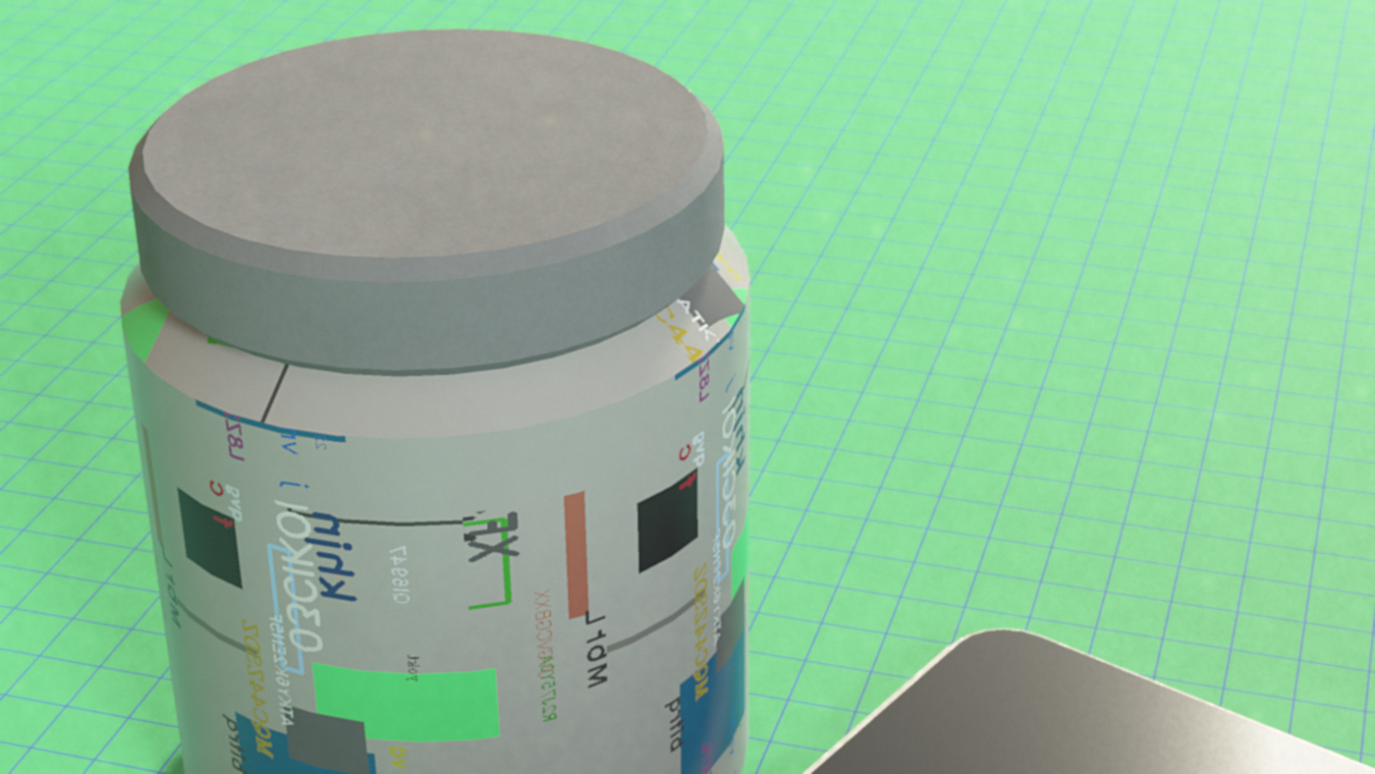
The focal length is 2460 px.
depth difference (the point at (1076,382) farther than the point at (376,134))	0.142 m
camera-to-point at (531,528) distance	0.284 m
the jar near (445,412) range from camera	0.276 m
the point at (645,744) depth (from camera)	0.308 m
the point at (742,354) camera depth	0.304 m
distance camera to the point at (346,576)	0.285 m
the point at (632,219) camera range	0.279 m
